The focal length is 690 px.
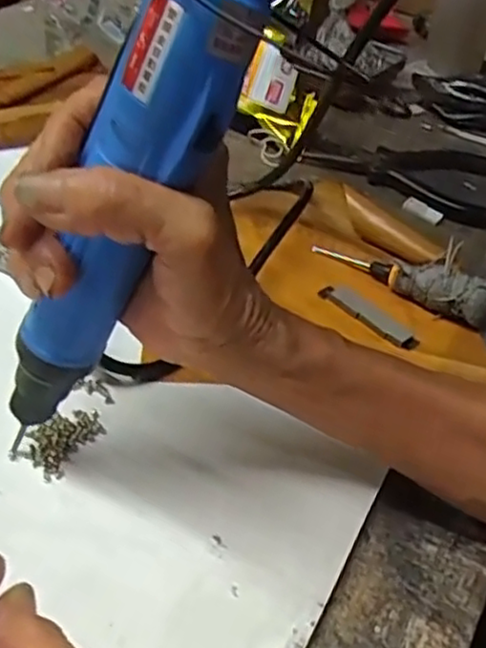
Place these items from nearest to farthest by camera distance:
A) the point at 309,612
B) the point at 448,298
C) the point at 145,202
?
the point at 145,202 → the point at 309,612 → the point at 448,298

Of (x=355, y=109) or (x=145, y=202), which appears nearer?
(x=145, y=202)

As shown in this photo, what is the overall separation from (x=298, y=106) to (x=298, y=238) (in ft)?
0.474

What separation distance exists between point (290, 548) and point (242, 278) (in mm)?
122

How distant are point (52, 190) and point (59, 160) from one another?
24 mm

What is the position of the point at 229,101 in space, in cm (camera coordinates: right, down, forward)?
(-0.4, -6.8, 21.0)

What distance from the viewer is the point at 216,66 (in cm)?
19.8

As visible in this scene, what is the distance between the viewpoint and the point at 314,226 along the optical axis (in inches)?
18.67

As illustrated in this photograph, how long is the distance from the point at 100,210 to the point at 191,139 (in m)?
0.035

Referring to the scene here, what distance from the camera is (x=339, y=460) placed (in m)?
0.327

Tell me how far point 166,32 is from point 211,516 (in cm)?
20.1

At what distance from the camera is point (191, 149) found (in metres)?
0.215

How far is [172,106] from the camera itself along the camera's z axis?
0.676 ft

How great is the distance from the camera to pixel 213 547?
0.962ft

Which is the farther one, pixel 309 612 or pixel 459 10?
pixel 459 10

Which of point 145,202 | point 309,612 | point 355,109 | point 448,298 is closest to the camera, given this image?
point 145,202

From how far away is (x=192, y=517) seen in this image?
30.5 cm

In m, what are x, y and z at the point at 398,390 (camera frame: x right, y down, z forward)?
(0.062, 0.026, 0.271)

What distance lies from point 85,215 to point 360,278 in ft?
0.861

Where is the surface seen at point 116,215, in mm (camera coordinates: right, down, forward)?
(-39, -34, 213)

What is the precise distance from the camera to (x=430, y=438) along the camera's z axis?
10.89 inches

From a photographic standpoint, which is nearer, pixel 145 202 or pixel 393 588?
pixel 145 202

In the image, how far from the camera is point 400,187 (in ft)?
1.726
